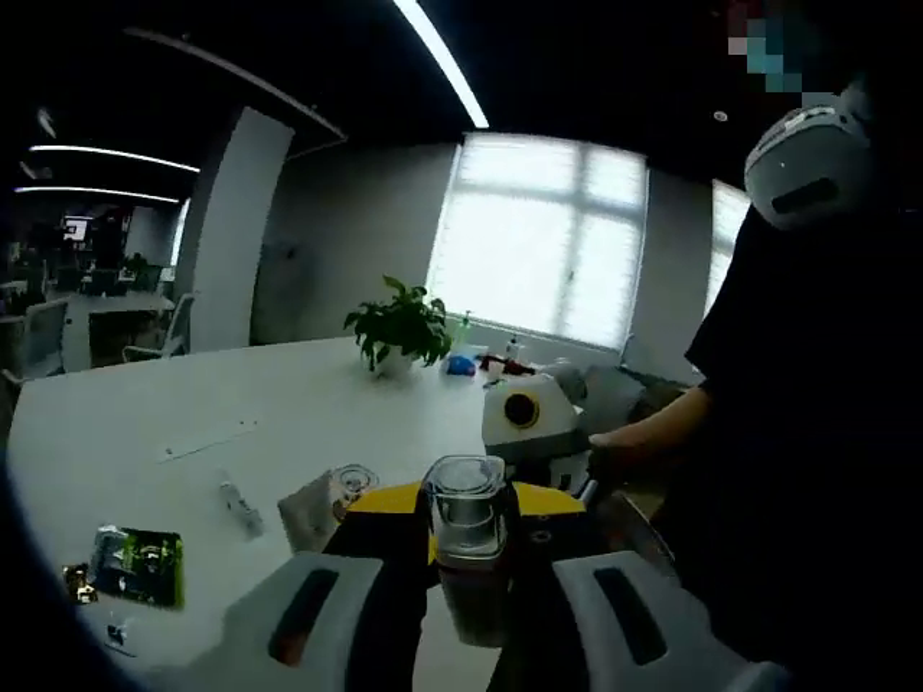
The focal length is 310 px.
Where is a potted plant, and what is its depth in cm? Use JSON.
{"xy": [398, 332], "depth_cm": 102.9}
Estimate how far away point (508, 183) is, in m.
2.403
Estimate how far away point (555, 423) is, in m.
0.205
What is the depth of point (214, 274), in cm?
201.5
